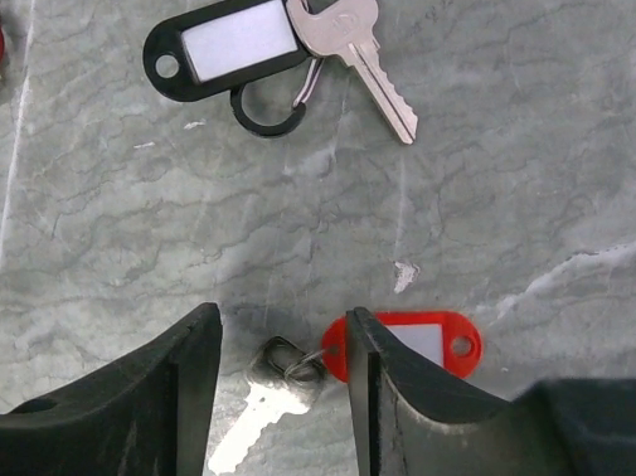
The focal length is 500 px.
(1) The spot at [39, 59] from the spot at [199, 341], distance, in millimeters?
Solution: Approximately 102 mm.
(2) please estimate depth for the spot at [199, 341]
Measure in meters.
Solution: Approximately 0.127 m.
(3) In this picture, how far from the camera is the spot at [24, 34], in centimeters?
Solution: Approximately 15.0 cm.
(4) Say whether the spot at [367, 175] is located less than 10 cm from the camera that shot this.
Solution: No.
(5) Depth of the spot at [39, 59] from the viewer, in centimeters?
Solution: Approximately 15.1 cm.
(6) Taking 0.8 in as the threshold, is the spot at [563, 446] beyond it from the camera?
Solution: Yes.
